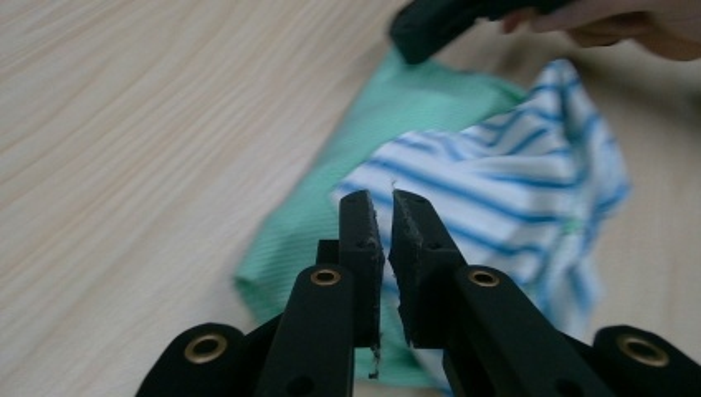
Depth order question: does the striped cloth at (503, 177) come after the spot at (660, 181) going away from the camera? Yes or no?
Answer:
No.
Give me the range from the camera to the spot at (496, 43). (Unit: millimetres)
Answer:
Around 245 mm.
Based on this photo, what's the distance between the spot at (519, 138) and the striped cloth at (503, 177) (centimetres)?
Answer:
I'd say 2.6 cm.
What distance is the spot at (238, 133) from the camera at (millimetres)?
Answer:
The spot at (238, 133) sits about 180 mm away.
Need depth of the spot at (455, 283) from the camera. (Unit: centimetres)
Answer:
About 6.7 cm from the camera.
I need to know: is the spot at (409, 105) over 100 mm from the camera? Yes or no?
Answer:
Yes.
